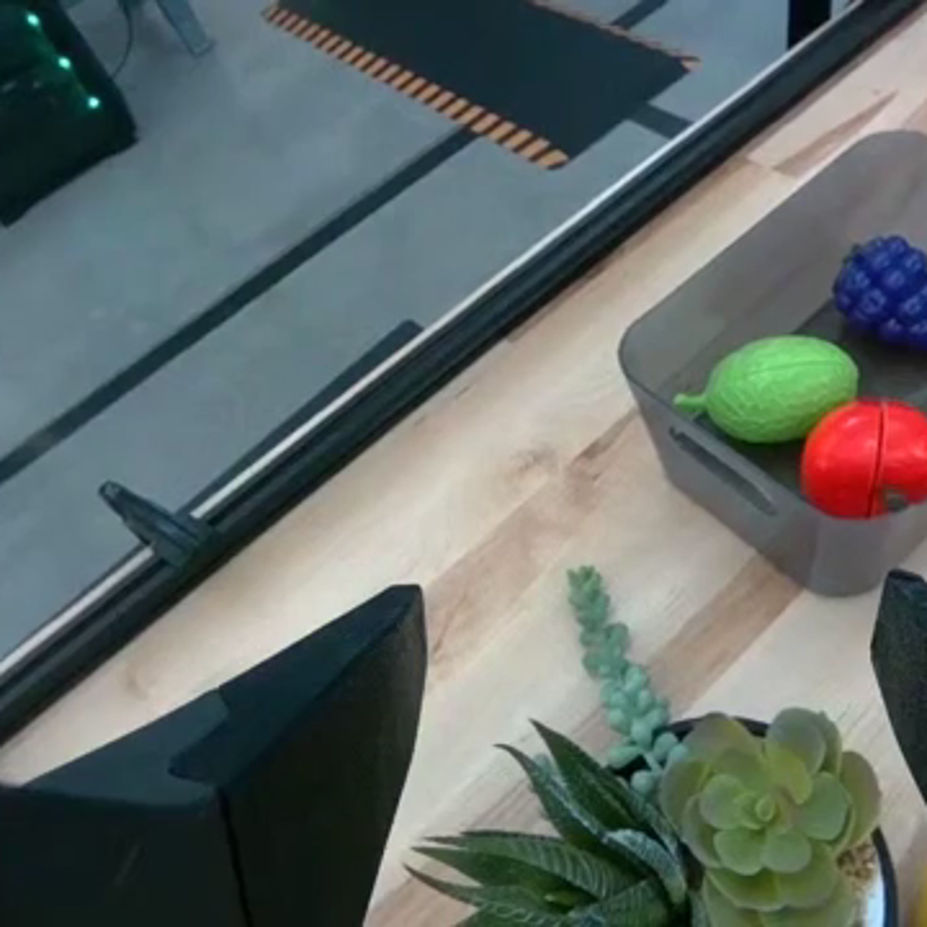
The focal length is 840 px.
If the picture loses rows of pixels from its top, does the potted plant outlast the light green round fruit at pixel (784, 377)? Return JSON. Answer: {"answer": "yes"}
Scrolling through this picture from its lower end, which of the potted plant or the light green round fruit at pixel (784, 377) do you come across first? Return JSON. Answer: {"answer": "the potted plant"}
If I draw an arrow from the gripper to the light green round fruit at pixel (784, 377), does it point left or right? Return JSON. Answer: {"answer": "right"}
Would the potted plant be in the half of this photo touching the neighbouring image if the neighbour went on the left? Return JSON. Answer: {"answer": "no"}
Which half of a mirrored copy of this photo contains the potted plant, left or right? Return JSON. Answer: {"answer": "left"}
